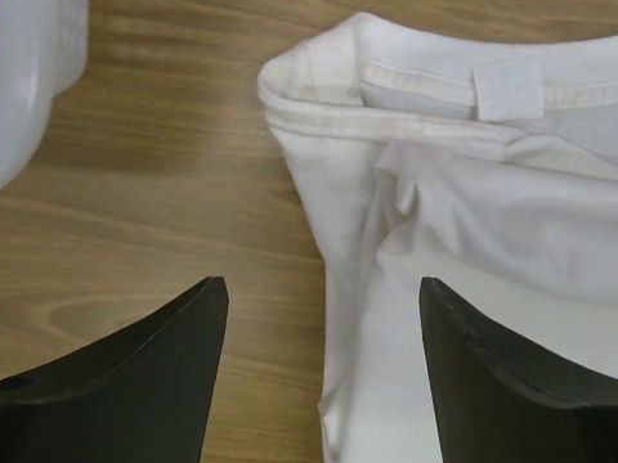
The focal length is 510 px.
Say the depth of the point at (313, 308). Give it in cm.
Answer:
Estimated at 25 cm.
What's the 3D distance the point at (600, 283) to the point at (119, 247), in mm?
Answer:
Around 209 mm, point to point.
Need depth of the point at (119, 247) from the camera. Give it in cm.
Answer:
It's roughly 25 cm from the lens.
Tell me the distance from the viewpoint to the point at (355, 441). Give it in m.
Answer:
Estimated at 0.20 m.
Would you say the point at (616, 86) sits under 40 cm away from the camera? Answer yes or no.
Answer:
yes
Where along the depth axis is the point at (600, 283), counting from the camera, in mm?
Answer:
The depth is 179 mm.
